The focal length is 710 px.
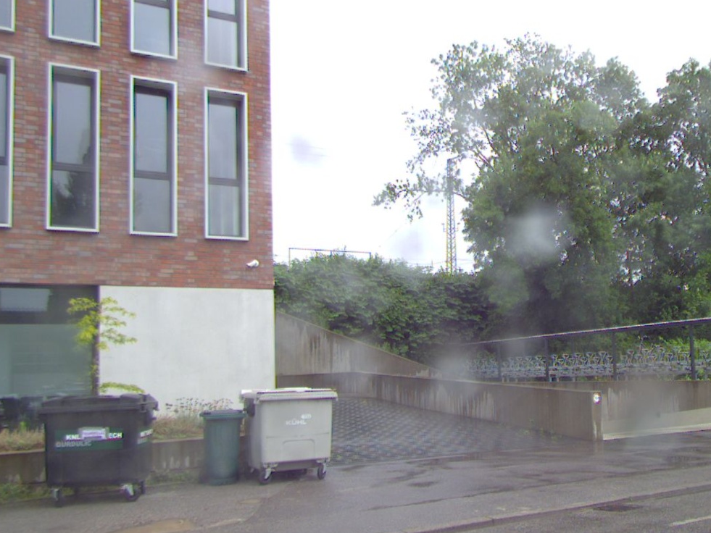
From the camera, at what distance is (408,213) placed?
4995 centimetres

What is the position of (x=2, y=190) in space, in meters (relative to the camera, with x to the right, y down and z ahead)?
(-5.98, -1.22, 13.39)

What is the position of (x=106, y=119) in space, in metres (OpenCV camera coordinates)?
(-4.55, -2.61, 14.24)

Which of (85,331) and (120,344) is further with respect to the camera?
(120,344)

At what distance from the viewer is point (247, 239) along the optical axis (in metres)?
14.9

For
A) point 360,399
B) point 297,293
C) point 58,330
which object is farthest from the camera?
point 297,293

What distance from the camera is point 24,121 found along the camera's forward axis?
13.7 meters

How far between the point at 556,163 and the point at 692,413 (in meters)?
16.5

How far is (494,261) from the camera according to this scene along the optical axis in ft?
119

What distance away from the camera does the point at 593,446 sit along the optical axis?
571 inches

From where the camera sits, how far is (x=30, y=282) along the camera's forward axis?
13.6 metres

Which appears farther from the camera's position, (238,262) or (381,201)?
(381,201)

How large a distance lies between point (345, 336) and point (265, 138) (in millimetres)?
22446

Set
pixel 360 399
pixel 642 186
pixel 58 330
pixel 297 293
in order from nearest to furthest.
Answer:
pixel 58 330, pixel 360 399, pixel 297 293, pixel 642 186

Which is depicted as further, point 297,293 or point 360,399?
point 297,293

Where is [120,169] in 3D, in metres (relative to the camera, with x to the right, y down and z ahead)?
(-4.29, -1.72, 14.18)

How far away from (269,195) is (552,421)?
7894mm

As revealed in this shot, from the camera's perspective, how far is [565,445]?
15199mm

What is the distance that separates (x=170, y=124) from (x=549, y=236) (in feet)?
85.5

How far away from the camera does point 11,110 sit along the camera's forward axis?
13.7 metres

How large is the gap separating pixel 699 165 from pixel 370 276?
29526 mm

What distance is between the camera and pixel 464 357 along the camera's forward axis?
4356cm

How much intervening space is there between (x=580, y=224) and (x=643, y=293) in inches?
285
